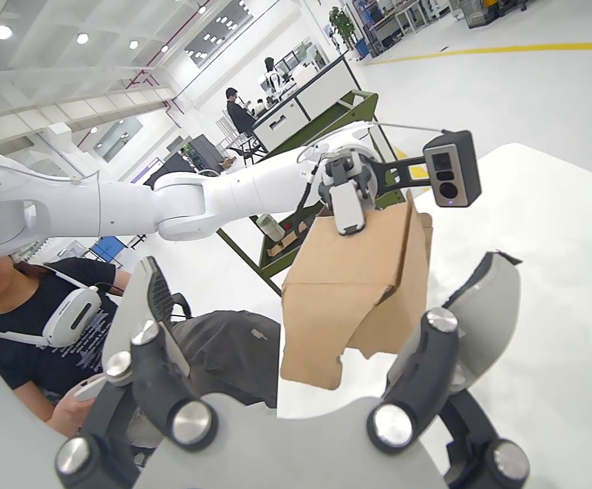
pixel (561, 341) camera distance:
25.4 cm
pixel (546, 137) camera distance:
106.3 cm
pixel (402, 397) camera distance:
6.2 cm
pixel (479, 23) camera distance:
216.0 cm
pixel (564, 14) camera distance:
151.0 cm
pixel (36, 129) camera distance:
349.3 cm
